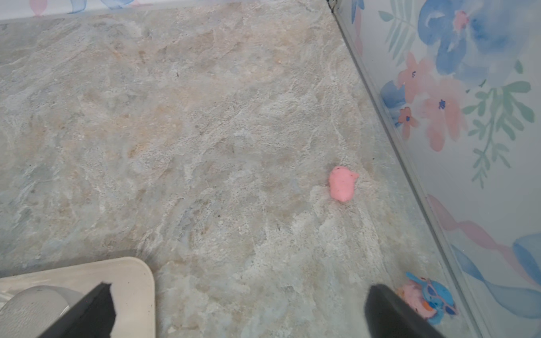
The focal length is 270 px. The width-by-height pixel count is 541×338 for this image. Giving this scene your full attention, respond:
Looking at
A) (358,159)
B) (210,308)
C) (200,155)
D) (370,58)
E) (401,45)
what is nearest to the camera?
(210,308)

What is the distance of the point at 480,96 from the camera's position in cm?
34.2

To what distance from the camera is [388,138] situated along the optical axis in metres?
0.430

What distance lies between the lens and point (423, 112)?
430 mm

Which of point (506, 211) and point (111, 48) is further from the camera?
point (111, 48)

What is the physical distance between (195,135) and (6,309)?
26.5 cm

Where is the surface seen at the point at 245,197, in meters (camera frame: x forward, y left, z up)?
(0.369, 0.037, -0.035)

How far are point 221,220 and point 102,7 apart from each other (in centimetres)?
47.3

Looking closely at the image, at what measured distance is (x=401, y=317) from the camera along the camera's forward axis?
8.3 cm

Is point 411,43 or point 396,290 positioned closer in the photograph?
point 396,290

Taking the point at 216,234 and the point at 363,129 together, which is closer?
the point at 216,234

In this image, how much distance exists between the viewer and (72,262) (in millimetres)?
311

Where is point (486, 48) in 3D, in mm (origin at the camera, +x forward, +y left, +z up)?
(324, -243, 129)

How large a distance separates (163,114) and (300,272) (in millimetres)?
289

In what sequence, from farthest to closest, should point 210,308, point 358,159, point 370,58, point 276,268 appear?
point 370,58 > point 358,159 > point 276,268 > point 210,308

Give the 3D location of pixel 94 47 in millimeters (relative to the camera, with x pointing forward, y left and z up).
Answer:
(429, 312, 200)

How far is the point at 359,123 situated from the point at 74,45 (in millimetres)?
504

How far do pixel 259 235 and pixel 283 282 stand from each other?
0.191 ft

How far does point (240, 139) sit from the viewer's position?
1.310 feet

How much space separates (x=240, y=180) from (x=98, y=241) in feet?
0.638

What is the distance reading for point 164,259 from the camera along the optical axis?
0.327 meters

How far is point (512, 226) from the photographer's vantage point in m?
0.340

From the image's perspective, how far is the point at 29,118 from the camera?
14.51 inches
